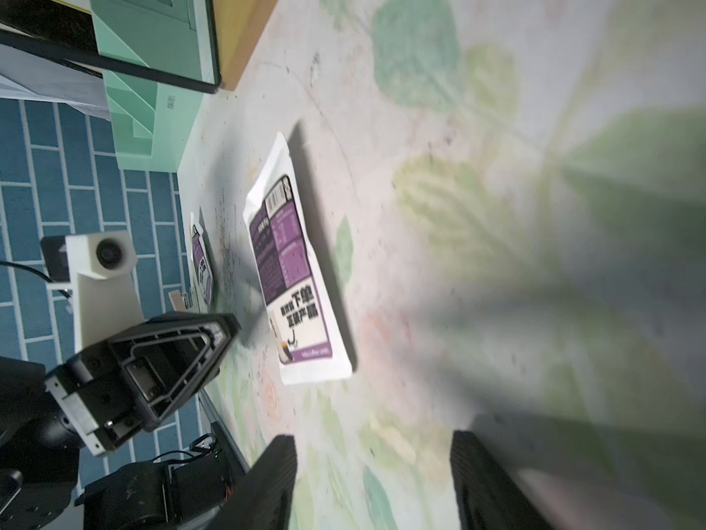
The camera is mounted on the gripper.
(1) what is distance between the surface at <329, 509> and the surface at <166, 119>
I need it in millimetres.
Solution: Straight line: 447 millimetres.
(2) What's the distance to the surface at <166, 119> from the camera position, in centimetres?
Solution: 40.1 centimetres.
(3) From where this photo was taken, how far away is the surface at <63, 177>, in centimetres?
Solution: The camera is 56.5 centimetres from the surface at <63, 177>.
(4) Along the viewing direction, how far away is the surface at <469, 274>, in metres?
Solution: Roughly 0.090 metres.
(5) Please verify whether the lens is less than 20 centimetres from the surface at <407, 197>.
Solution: yes
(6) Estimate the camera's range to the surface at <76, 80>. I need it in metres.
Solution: Maybe 0.451 metres.
